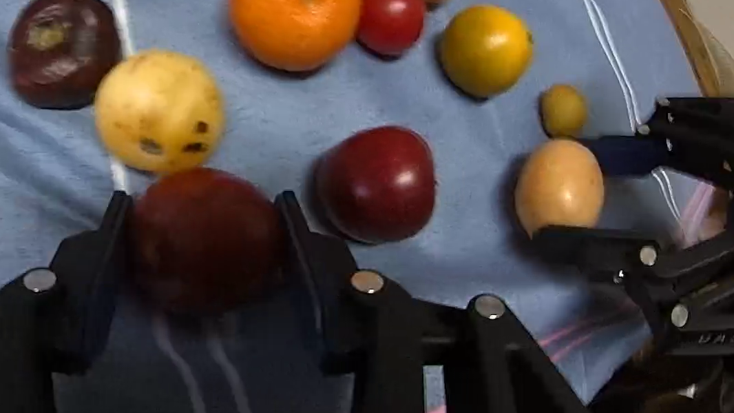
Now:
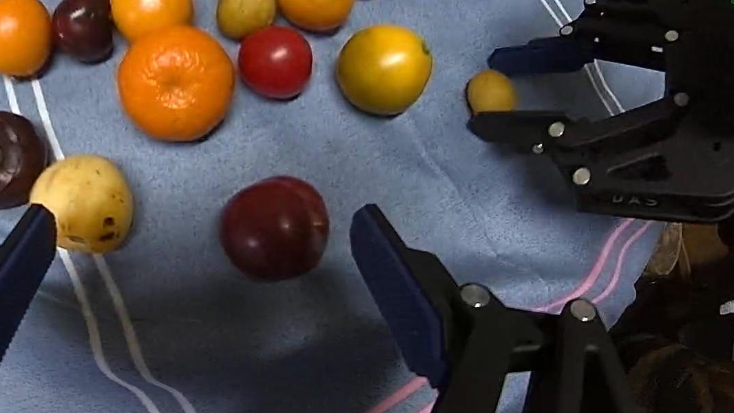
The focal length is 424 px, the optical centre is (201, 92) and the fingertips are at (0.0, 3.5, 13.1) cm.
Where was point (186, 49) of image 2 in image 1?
out of view
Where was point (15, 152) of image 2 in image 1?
[88, 37]
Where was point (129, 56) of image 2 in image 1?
out of view
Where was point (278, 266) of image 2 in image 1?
[384, 225]
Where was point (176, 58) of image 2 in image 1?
out of view
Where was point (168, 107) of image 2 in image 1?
[296, 21]
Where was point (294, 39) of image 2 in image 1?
out of view
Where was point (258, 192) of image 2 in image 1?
[377, 137]
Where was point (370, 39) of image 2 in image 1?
[482, 15]
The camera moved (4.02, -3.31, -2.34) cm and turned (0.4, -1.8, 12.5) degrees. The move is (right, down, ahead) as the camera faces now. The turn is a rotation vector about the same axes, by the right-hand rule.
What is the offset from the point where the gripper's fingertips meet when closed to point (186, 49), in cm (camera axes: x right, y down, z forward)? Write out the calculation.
Same point in image 1: out of view, so can't triangulate
Estimated depth: about 15.4 cm
Right of the camera = (x - centre x) * depth / focal length = (186 - 201) * 15.4 / 424 = -0.5 cm
Down from the camera = (y - centre y) * depth / focal length = (49 - 92) * 15.4 / 424 = -1.6 cm
From the fingertips = (right, down, depth) - fingertips = (-0.5, -1.6, 15.4) - (0.0, 3.5, 13.1) = (-0.5, -5.1, 2.3) cm
If I closed now, would that point be between the fingertips? no
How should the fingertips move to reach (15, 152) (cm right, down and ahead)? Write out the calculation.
Same point in image 1: (88, 37)
Lens distortion: large, but it has little effect on this depth
With the camera's turn undone = (88, 37) rotated by (-0.4, 1.8, -12.5) degrees = (93, 65)
Parallax in y = 65 - 152 = -87 px
Pixels from centre = 65 - 92 = -27 px
Depth = (focal length * move down - pixels from centre * move ahead) / parallax = (424 * (-3.31) - (-27) * (-2.34)) / (-87) = (-1403.44 - 63.18) / (-87) = -1466.62 / (-87) = 16.9 cm
Right of the camera: about -8.0 cm
Down from the camera: about 2.6 cm
From the fingertips = (right, down, depth) - fingertips = (-8.0, 2.6, 16.9) - (0.0, 3.5, 13.1) = (-8.0, -0.9, 3.8) cm
If I closed now, would that point be between the fingertips? no
